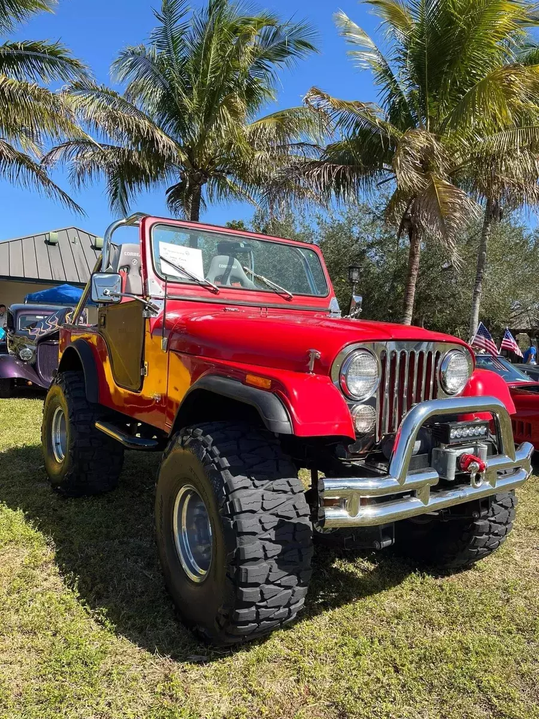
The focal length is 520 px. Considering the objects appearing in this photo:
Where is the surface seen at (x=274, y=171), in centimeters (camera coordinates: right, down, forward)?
(11, -409, 1140)

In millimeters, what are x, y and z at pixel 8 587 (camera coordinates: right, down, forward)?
(-1365, 1190, 2734)

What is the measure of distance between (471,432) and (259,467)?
1033 millimetres

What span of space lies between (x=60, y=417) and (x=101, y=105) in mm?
8152

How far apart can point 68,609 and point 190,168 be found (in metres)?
10.6

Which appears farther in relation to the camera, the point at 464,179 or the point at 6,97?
the point at 464,179

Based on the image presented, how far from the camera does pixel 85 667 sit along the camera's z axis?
7.07ft

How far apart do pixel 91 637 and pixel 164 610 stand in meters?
0.37

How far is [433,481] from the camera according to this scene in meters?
2.20

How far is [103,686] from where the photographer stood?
6.75ft

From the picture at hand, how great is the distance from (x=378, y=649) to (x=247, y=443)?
1.12 meters

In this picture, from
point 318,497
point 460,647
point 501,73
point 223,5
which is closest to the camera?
point 318,497

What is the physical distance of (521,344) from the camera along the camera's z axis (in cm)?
2702

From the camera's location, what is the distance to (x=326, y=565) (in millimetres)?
3160

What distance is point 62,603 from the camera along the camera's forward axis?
2607 mm

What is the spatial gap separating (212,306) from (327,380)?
134 centimetres

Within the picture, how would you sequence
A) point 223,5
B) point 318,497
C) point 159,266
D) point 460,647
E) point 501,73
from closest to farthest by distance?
point 318,497 → point 460,647 → point 159,266 → point 501,73 → point 223,5

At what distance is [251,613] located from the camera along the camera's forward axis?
2061 mm

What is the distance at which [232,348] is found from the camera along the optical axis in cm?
253

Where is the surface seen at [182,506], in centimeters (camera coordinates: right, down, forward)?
(-42, 71, 253)

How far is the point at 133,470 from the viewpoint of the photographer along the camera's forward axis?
16.0ft

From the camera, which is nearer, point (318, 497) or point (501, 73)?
point (318, 497)

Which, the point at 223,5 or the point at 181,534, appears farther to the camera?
the point at 223,5
